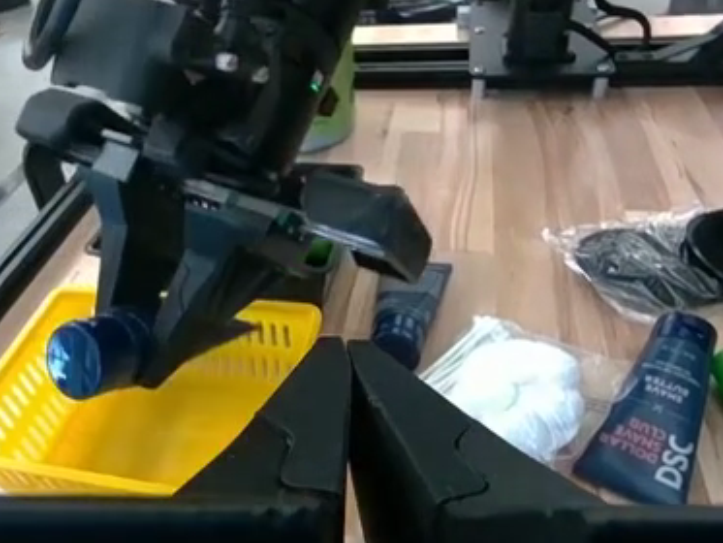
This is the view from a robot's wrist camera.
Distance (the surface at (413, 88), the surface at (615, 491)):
17.7 inches
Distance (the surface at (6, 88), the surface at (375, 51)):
117.6 inches
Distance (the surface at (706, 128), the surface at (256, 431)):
22.4 inches
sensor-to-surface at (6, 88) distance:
116.3 inches
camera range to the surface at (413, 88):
25.1 inches
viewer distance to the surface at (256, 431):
2.8 inches
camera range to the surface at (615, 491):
11.6 inches
